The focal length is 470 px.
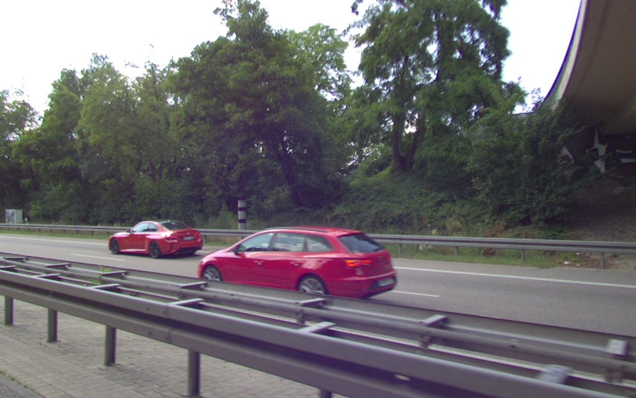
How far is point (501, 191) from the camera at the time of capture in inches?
767

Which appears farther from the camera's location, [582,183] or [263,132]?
[263,132]

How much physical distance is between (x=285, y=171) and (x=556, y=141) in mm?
12069

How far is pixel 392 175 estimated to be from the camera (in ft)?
88.8

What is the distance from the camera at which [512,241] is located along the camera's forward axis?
18490 millimetres

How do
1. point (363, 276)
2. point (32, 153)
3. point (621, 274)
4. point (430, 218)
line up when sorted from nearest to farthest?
point (363, 276) < point (621, 274) < point (430, 218) < point (32, 153)

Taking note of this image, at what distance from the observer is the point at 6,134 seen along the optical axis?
4173cm

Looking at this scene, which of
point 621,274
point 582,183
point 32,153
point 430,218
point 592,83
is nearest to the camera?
point 621,274

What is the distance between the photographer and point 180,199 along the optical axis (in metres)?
28.9

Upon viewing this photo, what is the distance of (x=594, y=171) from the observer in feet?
58.0

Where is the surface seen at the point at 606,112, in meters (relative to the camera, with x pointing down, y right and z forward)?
(-3.15, 10.85, 19.41)

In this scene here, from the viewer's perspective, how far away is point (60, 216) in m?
38.8

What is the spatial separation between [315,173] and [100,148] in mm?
15125

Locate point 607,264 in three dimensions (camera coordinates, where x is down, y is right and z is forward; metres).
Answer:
(1.75, 7.92, 14.09)

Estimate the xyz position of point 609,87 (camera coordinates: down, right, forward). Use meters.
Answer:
(-3.39, 9.03, 16.05)

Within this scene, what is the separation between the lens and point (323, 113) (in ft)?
78.1

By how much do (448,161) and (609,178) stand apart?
5.79 m

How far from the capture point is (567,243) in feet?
47.6

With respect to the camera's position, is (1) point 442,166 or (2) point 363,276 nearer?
(2) point 363,276

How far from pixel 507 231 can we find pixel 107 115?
2220 cm

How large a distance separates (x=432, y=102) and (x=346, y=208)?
6.16 m

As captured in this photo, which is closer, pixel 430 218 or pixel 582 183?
pixel 582 183

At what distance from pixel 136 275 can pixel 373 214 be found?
38.7ft
